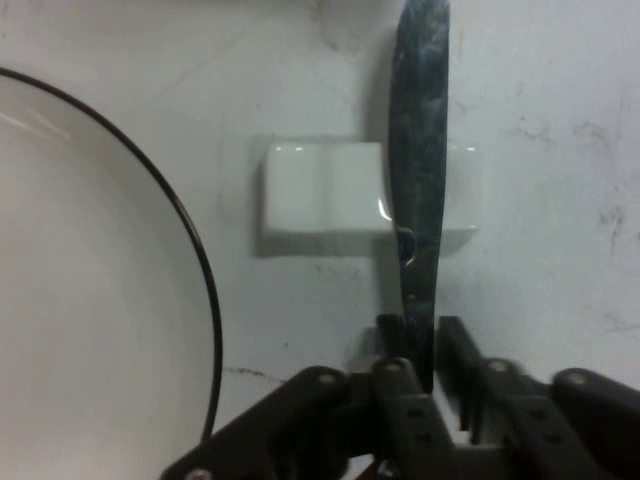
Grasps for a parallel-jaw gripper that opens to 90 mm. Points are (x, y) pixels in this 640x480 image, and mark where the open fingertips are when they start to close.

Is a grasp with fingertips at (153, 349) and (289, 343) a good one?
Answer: Yes

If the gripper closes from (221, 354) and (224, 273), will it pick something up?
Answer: No

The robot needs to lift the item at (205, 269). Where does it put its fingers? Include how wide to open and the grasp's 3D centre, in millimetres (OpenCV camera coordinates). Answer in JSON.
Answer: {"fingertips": [[182, 318], [262, 308]], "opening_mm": 26, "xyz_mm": [-32, 24, 196]}

